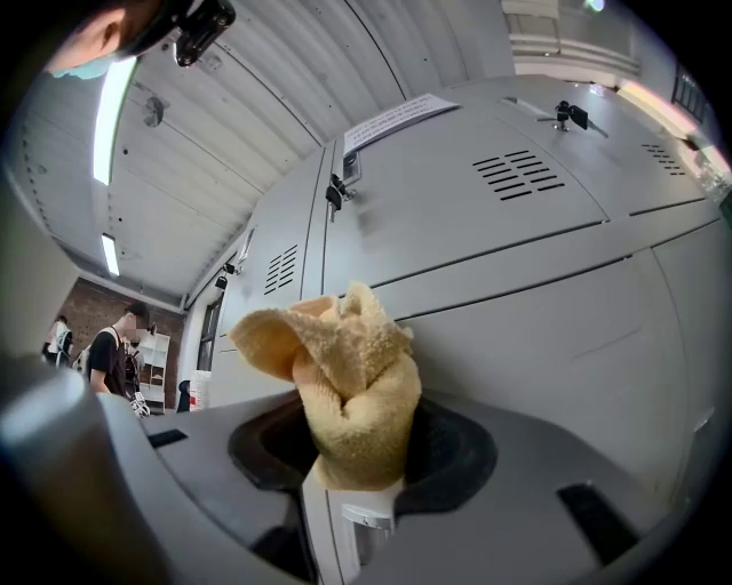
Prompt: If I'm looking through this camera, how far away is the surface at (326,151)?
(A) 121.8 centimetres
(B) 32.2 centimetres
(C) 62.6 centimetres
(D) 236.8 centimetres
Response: (B) 32.2 centimetres

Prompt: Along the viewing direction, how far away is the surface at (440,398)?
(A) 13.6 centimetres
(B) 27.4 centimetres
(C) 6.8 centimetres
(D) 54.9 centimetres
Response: (C) 6.8 centimetres

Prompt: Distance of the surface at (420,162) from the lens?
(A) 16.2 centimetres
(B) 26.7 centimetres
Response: (A) 16.2 centimetres

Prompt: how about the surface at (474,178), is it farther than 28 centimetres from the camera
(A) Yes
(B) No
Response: (B) No

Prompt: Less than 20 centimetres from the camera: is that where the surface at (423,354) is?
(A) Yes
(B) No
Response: (A) Yes

